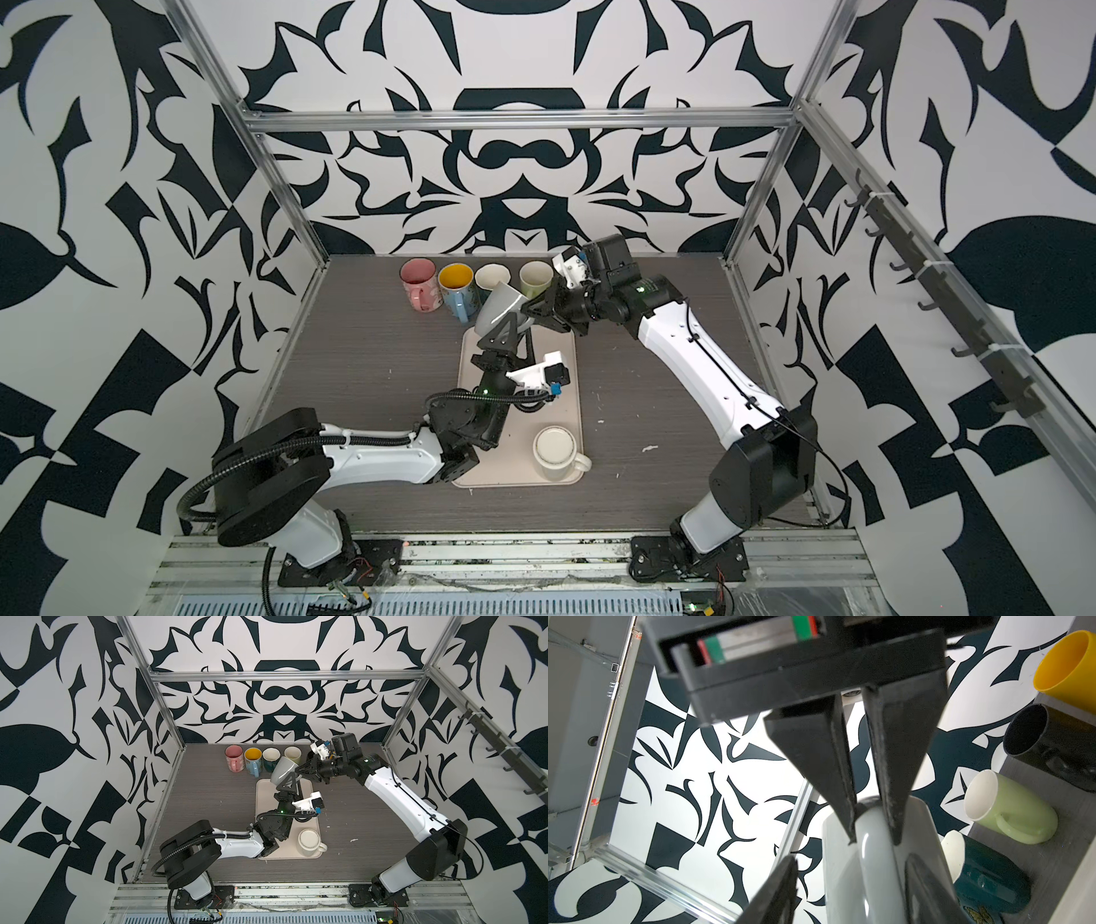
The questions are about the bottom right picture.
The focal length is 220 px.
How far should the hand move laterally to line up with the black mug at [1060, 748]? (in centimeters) right: 27.4 cm
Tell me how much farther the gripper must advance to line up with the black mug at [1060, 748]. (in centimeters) 18.4 cm
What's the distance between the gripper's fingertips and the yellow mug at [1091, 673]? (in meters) 0.367 m
